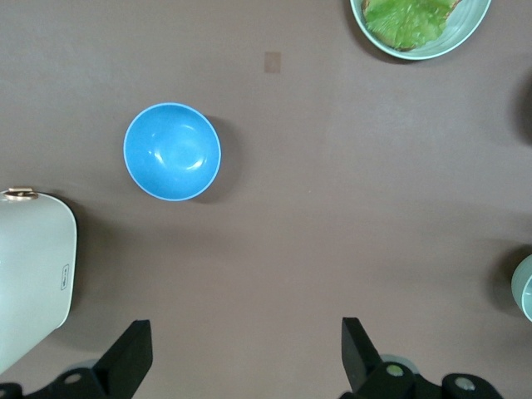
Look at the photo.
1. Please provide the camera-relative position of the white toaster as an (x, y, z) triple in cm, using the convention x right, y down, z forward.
[-31.0, 2.8, 42.9]
